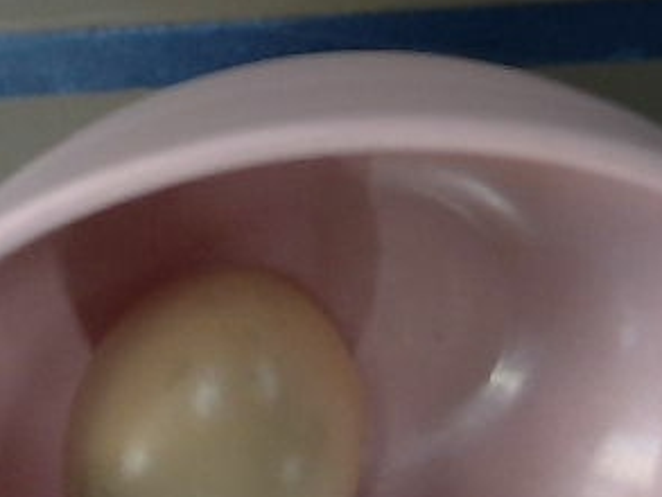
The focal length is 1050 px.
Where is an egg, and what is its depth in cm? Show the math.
Pixel: (220, 416)
Edges: (65, 437), (360, 466)
Size in pixels = √((360 - 65)² + (466 - 437)²) = 296 px
True size ≈ 4.2 cm
Distance = focal length × true size / size in pixels = 1050 × 4.2 / 296 = 14.9 cm
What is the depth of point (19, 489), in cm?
15.8
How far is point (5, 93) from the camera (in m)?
0.147
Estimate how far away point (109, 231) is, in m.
0.148
